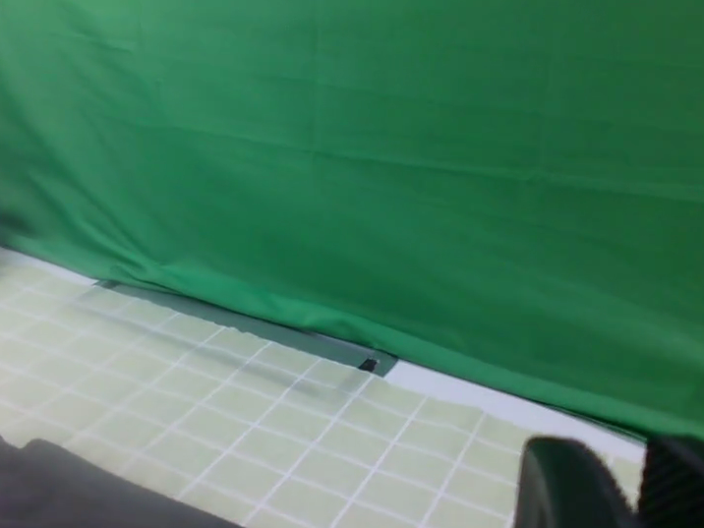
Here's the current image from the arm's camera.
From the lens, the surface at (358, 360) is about 77.5 cm away.
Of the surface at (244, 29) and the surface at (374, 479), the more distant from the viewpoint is the surface at (244, 29).
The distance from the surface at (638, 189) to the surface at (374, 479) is 28.7 cm.
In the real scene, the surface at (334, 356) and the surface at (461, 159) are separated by 20.2 cm, point to point.
